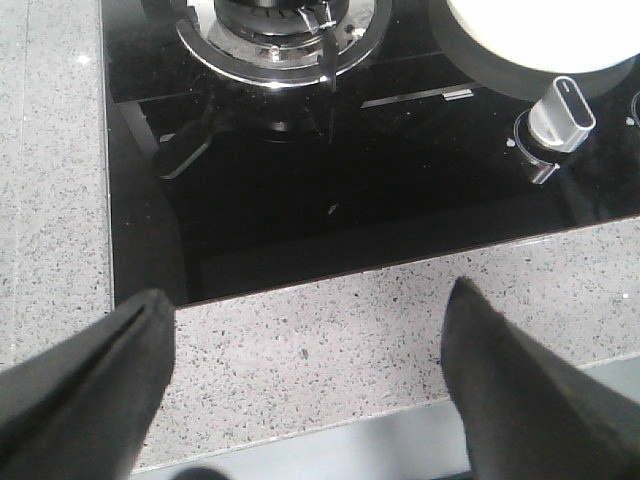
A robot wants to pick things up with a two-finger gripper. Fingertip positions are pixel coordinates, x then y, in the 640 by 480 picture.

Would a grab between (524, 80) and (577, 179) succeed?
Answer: Yes

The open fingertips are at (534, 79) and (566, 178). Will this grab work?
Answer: Yes

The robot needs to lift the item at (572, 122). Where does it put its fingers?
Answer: [[510, 106], [599, 145]]

